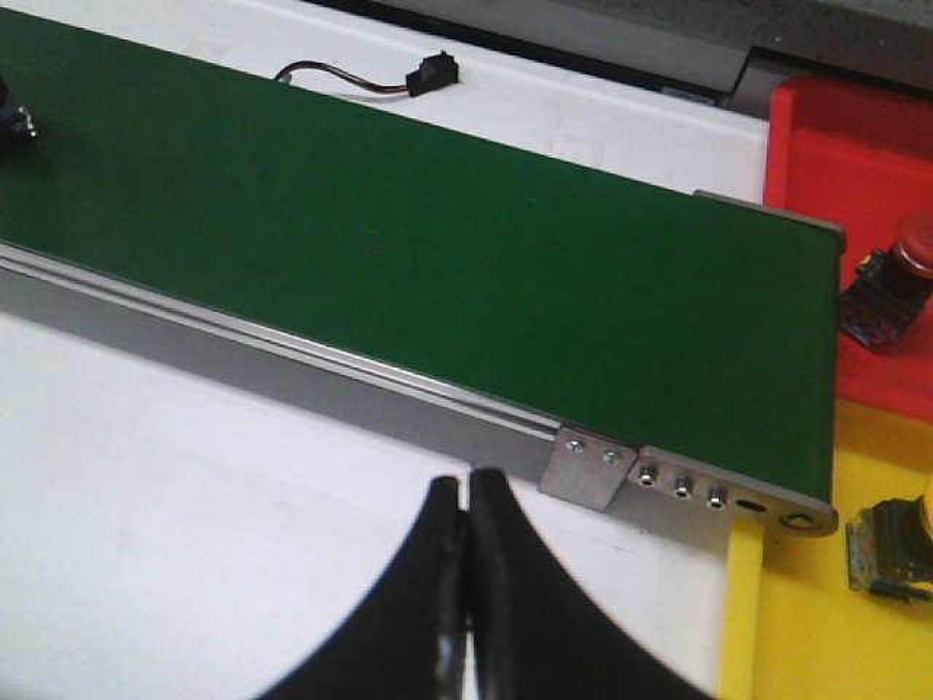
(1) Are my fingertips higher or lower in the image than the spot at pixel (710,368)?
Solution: lower
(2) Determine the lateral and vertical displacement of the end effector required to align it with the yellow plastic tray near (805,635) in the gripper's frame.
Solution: right: 14.7 cm, down: 16.6 cm
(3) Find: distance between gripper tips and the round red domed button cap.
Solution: 33.7 cm
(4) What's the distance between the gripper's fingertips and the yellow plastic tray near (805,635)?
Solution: 27.1 cm
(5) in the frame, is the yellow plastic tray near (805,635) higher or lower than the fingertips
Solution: lower
